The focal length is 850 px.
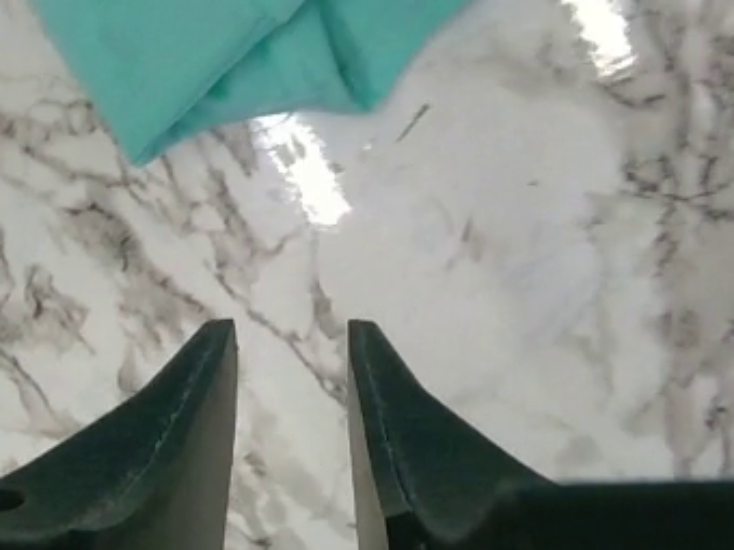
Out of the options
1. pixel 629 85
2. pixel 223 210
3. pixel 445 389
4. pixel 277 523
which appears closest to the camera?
pixel 629 85

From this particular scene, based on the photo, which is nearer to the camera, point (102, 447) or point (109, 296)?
point (102, 447)

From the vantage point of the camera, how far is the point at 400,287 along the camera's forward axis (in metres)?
0.26

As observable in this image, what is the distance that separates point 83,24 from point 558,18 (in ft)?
0.39

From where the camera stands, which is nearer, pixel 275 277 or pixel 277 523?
pixel 275 277

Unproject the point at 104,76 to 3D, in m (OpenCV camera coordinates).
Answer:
(-0.065, -0.049, 0.204)

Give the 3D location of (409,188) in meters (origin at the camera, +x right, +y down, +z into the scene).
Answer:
(0.012, -0.025, 0.243)

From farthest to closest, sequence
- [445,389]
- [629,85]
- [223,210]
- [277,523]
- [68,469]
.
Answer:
[277,523] → [445,389] → [223,210] → [629,85] → [68,469]

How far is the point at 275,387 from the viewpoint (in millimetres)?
283

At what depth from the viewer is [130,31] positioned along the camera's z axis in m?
0.20

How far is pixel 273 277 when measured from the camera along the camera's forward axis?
261 millimetres

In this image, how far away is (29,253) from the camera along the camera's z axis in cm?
26.2

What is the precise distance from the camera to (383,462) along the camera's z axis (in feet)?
0.29

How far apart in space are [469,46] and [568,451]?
0.14 m

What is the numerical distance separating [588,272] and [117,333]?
0.15 m

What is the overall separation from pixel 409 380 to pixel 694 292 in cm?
16.9

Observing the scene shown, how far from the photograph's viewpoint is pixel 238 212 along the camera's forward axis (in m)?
0.25

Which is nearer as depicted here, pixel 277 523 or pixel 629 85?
pixel 629 85

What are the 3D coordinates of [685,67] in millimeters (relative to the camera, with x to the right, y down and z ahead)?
(83, -54, 221)

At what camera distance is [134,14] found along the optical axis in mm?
197

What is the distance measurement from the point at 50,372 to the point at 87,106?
10.0 centimetres

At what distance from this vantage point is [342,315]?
26.7 cm

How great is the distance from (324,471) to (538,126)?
0.14 m
